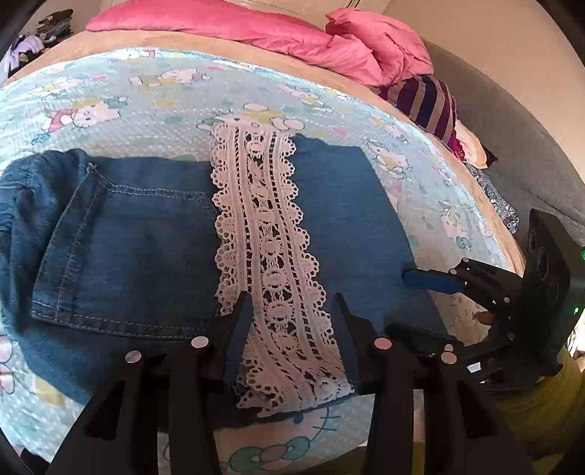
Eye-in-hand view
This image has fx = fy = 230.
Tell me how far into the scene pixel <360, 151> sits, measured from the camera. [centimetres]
Estimated at 24.6 centimetres.

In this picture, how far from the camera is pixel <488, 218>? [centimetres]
Somewhere near 52.6 centimetres.

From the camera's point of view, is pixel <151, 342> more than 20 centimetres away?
nope

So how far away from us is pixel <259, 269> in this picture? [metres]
About 0.130 metres from the camera.

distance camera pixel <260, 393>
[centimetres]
I'd estimate 8.7 centimetres.

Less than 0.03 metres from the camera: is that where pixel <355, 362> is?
nope

